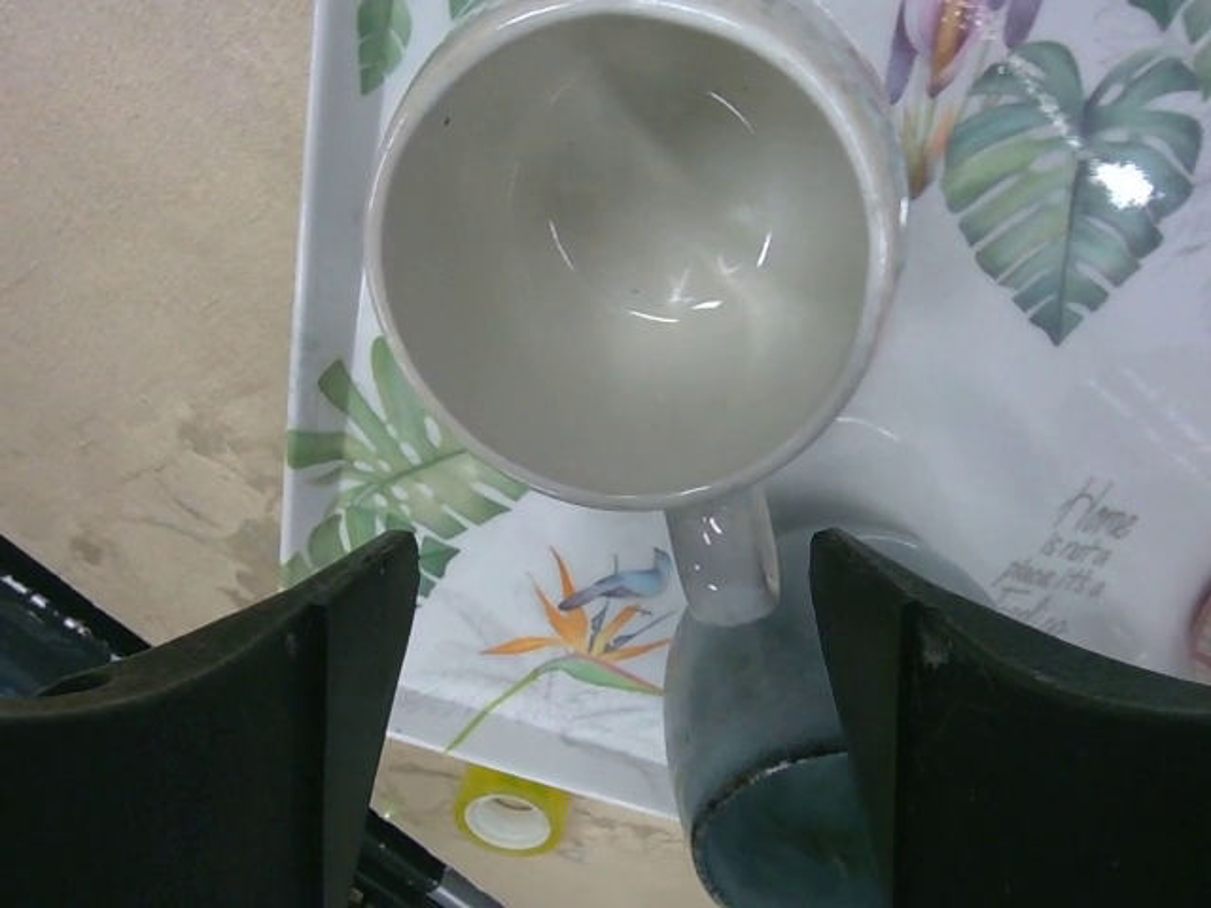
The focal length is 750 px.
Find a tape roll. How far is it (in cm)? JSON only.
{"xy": [511, 814], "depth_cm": 32.1}
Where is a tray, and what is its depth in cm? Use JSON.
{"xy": [1024, 430], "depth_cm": 20.3}
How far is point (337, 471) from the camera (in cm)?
24.0
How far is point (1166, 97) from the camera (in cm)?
16.3
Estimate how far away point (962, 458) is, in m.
0.209
